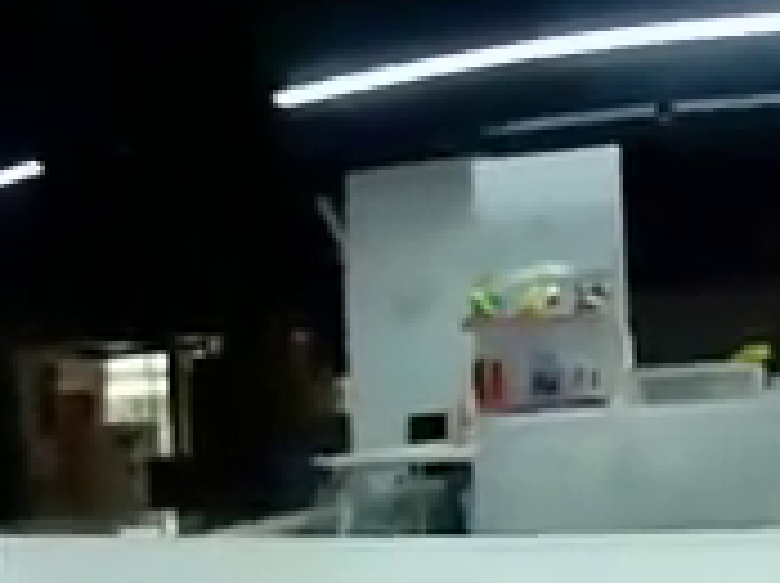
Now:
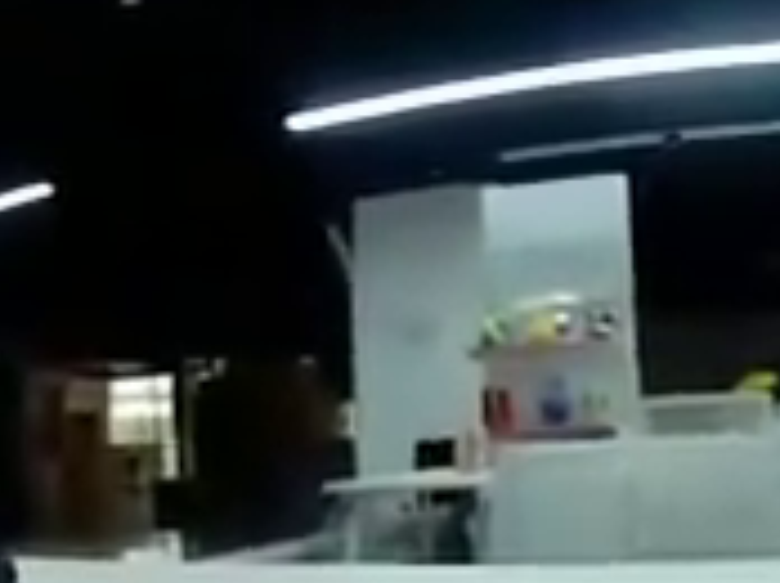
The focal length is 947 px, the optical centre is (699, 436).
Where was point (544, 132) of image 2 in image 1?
[535, 105]
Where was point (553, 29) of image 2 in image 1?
[542, 1]
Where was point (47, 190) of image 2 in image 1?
[36, 170]
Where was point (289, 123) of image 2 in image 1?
[277, 98]
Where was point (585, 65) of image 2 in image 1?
[574, 37]
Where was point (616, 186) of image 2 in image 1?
[608, 158]
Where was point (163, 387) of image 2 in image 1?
[158, 366]
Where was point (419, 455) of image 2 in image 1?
[412, 428]
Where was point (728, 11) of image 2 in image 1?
out of view
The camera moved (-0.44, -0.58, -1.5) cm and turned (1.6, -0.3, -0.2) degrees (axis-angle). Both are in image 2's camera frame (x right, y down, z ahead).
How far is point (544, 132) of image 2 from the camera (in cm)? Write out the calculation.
In image 1: (535, 105)
Lens distortion: too large to triangulate
Depth by eye ≈ 492.3 cm
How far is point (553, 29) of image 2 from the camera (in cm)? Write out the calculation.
In image 1: (542, 1)
Lens distortion: too large to triangulate
Depth by eye ≈ 357.7 cm
